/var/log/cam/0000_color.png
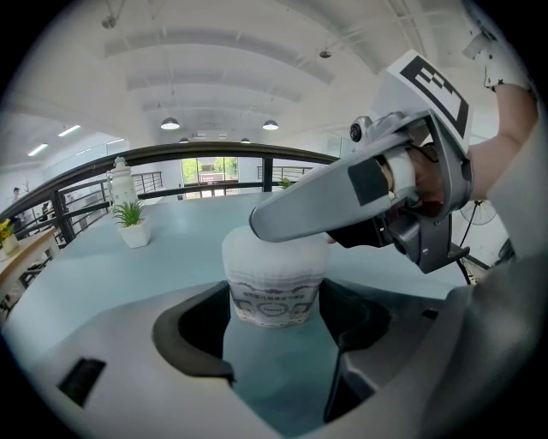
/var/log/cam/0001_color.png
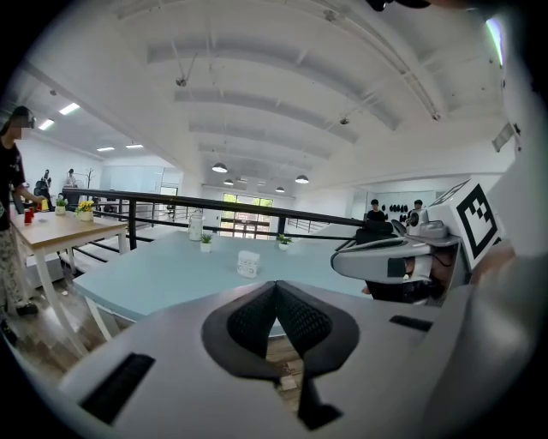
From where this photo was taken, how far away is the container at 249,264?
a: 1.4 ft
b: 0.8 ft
a: 1.4 ft
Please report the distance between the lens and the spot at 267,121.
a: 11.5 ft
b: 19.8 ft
a: 11.5 ft
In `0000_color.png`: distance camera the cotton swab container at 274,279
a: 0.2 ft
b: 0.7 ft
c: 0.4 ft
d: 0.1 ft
a: 0.2 ft
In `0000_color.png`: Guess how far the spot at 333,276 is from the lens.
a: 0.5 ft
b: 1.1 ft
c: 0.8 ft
a: 0.5 ft
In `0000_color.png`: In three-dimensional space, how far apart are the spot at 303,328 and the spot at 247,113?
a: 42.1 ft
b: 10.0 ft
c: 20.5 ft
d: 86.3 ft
c: 20.5 ft
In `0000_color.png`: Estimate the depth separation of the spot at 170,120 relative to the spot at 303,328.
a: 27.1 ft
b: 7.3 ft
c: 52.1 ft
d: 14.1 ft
b: 7.3 ft
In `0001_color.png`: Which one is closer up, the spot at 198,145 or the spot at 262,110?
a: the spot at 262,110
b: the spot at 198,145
a: the spot at 262,110
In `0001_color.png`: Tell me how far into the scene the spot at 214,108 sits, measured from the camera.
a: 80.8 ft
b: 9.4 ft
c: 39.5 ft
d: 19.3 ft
b: 9.4 ft
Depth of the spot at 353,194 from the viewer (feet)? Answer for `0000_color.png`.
0.2 ft
